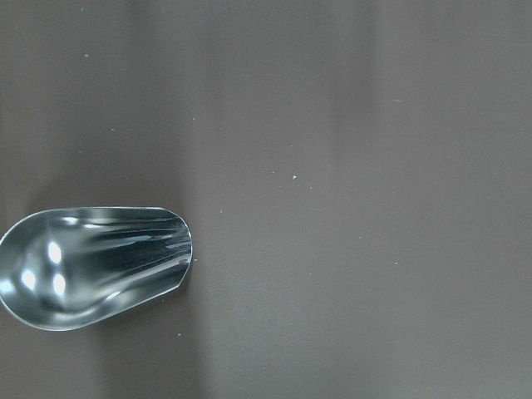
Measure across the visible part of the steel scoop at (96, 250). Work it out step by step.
Physical span: about 9.3 cm
Edge pixels: (96, 207), (96, 322)
Apparent span = 322 - 207 = 115 px
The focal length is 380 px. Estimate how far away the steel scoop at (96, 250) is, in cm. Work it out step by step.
Distance = focal length * physical span / apparent span = 380 * 9.3 / 115 = 30.7 cm
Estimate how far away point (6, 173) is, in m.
0.330
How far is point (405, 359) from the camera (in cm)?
35.6
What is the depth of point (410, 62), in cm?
32.5
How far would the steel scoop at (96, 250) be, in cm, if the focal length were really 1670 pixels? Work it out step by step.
Distance = focal length * physical span / apparent span = 1670 * 9.3 / 115 = 135.1 cm
